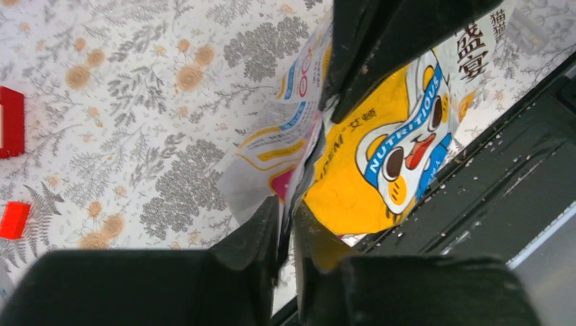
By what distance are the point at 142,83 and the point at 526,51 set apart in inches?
21.73

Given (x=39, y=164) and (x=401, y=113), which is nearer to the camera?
(x=401, y=113)

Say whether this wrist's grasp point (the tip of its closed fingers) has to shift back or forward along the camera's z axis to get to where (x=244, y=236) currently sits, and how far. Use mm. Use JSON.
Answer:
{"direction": "back", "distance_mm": 58}

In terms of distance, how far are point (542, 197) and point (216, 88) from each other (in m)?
0.458

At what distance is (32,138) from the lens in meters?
0.442

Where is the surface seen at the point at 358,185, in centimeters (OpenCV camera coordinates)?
(4.2, 1.2, 17.9)

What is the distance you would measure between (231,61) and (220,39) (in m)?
0.042

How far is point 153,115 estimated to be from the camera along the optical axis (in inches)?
16.96

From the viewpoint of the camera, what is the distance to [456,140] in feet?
1.273

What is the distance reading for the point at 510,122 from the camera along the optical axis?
0.385 metres

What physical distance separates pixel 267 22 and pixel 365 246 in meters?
0.352

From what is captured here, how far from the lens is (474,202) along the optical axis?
1.222 feet

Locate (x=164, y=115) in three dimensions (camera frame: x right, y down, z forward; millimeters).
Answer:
(-185, -75, 429)

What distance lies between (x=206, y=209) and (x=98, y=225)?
15.9 centimetres

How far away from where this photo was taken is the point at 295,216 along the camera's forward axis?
11.5 centimetres

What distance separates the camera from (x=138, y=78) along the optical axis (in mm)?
443

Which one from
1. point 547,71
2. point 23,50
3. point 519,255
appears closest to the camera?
point 519,255

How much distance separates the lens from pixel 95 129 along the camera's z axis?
0.435 meters

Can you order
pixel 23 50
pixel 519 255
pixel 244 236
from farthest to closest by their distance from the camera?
pixel 23 50, pixel 519 255, pixel 244 236

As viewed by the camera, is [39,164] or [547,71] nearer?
[547,71]

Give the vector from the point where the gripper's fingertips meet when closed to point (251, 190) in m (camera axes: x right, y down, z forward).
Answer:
(-0.020, -0.005, 0.020)

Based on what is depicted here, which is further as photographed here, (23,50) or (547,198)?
(23,50)

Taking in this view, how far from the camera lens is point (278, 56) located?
429 mm

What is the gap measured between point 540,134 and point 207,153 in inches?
17.58

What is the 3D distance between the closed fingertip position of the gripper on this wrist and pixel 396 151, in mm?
92

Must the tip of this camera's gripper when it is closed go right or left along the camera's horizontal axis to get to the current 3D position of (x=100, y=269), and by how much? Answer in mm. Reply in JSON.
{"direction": "left", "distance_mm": 19}

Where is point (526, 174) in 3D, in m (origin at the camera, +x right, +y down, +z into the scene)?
(0.305, 0.010, 0.372)
